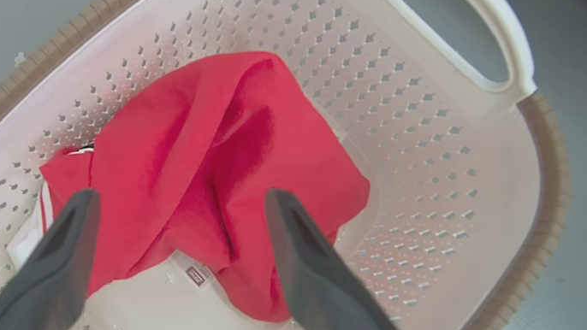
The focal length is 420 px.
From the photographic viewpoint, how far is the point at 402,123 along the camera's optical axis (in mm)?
293

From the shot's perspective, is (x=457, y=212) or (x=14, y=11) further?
(x=14, y=11)

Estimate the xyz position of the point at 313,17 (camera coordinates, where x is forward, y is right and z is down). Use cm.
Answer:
(27.6, 1.2, -9.4)

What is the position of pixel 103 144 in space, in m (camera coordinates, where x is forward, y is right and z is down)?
(0.227, -0.108, -0.011)

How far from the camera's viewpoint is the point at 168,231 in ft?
0.856

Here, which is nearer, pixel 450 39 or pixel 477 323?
pixel 477 323

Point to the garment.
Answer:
(201, 162)

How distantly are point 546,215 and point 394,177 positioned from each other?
107mm

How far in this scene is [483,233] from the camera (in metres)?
0.247

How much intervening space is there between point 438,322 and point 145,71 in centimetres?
21.0

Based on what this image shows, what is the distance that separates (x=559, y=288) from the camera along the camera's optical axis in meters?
0.425

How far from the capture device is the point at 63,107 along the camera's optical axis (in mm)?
212

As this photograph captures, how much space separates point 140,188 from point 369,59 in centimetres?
15.9

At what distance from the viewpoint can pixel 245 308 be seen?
1.044 ft

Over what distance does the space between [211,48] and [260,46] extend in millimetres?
37

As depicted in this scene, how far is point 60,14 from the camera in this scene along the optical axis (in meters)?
0.336

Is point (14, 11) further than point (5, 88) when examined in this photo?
Yes

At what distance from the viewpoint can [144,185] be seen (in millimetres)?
224
